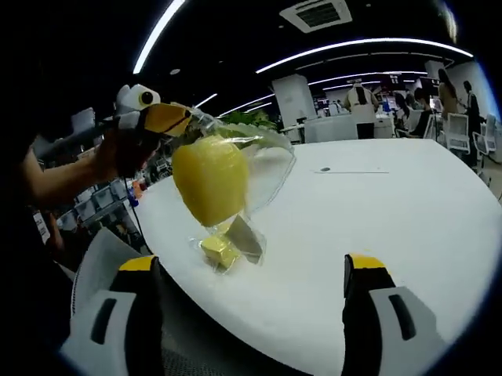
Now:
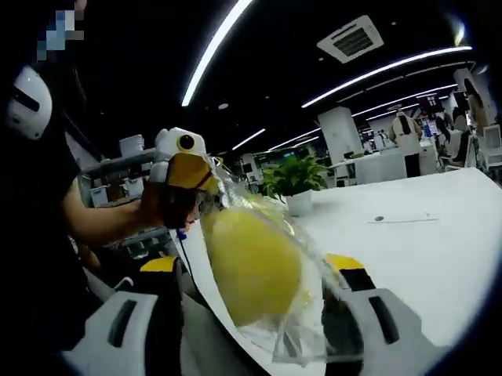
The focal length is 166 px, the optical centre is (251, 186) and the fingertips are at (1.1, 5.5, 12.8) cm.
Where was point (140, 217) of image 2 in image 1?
[95, 168]
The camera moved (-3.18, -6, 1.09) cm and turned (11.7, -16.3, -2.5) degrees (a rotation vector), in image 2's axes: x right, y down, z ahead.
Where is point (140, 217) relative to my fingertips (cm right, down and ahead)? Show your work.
In image 1: (95, 168)
Lens distortion: too large to triangulate
Estimated depth: about 22.5 cm
Right of the camera: about -18.5 cm
Down from the camera: about 5.1 cm
From the fingertips = (right, down, depth) - fingertips = (-18.5, 5.1, 22.5) - (1.1, 5.5, 12.8) = (-19.6, -0.4, 9.7) cm
Would closing now pinch that exact spot? no
